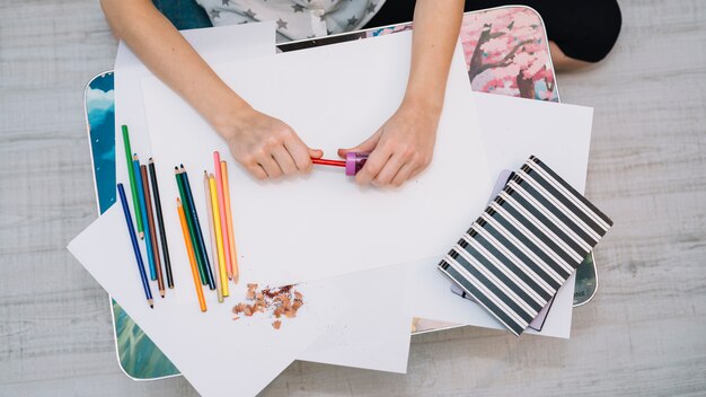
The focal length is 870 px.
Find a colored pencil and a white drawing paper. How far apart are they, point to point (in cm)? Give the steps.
Colored pencil: at (213, 240), depth ≈ 114.5 cm
White drawing paper: at (328, 195), depth ≈ 115.9 cm
Gap across the image ≈ 16.2 cm
Depth gap = 115.9 - 114.5 = 1.4 cm
Distance = √(gap across the image² + depth gap²) = √(16.2² + 1.4²) = 16.3 cm
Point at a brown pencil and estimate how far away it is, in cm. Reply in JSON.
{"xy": [152, 230], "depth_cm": 114.2}
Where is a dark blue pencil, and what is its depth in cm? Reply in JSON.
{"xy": [135, 245], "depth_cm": 114.1}
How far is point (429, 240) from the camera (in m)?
1.142
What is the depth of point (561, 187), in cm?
112.5
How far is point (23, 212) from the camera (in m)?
1.487
